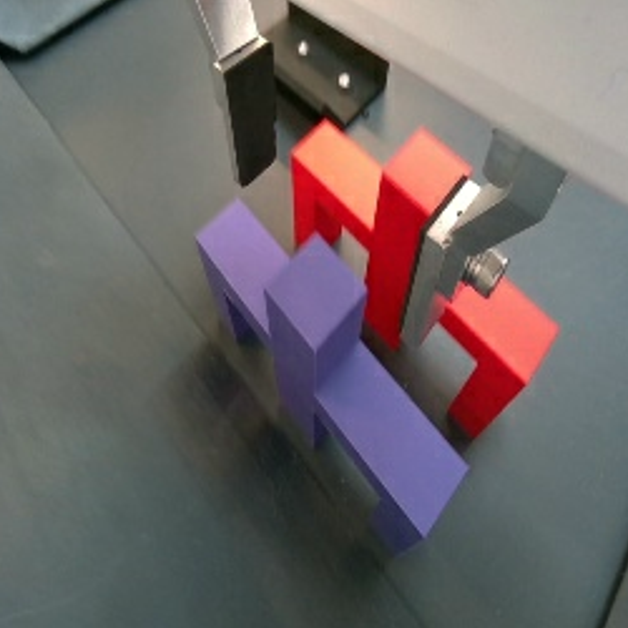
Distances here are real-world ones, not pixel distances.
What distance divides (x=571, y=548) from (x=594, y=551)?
0.47 inches

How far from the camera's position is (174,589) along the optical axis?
0.140 meters

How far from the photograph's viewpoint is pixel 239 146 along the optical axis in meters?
0.170

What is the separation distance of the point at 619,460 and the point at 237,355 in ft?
0.773

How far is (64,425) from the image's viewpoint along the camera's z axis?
6.21 inches

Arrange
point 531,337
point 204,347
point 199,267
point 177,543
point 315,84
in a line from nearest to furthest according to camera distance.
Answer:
point 177,543 < point 531,337 < point 204,347 < point 199,267 < point 315,84

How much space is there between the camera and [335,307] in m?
0.154

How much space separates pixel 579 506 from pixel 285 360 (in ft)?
0.589

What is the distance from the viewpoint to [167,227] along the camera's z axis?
0.298 meters

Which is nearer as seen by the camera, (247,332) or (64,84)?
(247,332)

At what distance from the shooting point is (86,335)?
0.644 ft

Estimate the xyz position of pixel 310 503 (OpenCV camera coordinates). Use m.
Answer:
(-0.002, 0.074, 0.203)

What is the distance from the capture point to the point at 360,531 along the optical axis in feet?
0.716

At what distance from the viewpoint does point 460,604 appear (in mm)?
204

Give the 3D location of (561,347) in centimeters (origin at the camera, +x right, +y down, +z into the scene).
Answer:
(16.3, 1.7, 25.8)

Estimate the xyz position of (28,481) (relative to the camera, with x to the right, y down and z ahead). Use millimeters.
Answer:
(-102, 45, 137)

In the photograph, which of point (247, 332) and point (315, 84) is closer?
point (247, 332)

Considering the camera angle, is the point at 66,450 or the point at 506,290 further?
the point at 506,290

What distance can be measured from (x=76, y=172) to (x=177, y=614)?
0.269 m

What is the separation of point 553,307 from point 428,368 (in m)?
0.097

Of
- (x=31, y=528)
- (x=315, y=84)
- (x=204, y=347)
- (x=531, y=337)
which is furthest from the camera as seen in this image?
(x=315, y=84)

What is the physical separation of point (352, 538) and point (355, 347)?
0.077 metres

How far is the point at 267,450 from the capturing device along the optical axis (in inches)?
8.35
